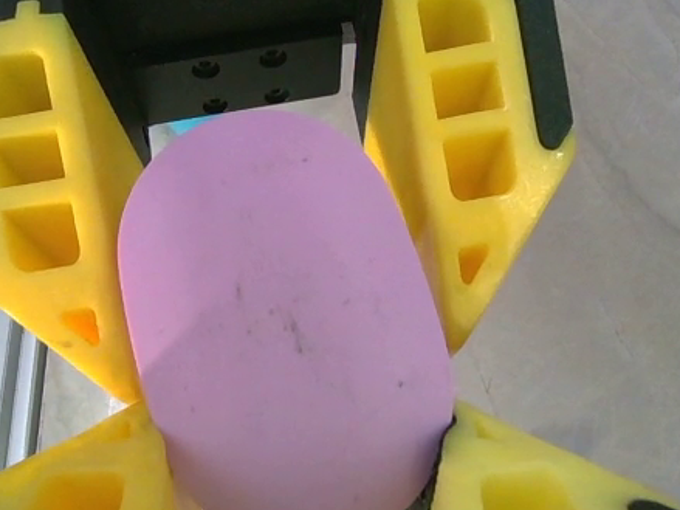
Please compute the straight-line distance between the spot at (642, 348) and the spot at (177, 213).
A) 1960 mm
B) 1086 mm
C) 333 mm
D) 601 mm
C
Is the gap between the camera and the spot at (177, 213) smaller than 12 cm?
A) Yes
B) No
A
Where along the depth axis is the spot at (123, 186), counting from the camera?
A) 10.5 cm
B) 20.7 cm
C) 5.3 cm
A
